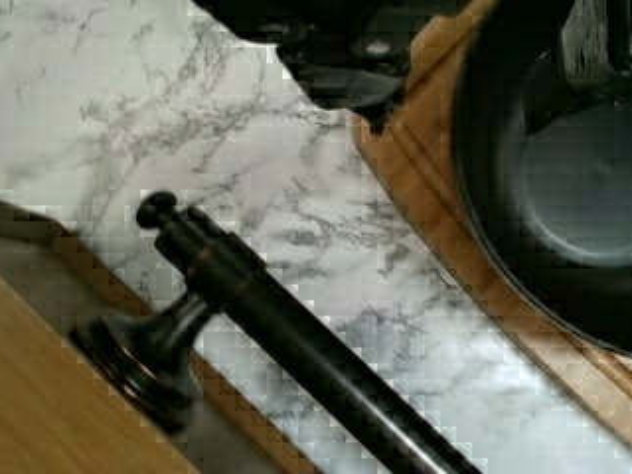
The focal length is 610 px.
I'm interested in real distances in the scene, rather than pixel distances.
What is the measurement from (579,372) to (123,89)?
263 millimetres

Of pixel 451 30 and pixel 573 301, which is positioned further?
pixel 451 30

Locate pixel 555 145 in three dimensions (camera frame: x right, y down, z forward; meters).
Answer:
(0.116, -0.044, 0.288)

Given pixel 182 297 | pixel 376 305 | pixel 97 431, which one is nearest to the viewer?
pixel 97 431

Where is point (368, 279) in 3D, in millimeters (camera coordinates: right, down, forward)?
(26, 21, 302)

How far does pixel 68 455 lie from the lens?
0.171m

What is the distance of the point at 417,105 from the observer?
29.2cm

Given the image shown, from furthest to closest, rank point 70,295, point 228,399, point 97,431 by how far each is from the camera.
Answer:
point 228,399
point 70,295
point 97,431

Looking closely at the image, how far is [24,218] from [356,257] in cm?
14.9

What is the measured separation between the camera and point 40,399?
0.173 m

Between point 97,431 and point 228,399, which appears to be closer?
point 97,431

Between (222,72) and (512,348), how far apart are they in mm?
203

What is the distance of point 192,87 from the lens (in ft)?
1.043

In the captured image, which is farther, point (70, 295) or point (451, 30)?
point (451, 30)

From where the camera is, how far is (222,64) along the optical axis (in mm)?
319

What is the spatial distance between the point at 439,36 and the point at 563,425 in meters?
0.198

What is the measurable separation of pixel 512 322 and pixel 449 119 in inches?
3.98

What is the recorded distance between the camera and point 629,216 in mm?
285

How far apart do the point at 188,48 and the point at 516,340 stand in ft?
0.724

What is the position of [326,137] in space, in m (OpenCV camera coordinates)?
(0.006, -0.051, 0.312)

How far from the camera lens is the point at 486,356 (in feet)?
0.968

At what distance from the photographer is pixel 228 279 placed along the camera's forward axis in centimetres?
21.5

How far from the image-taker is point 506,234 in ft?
0.902
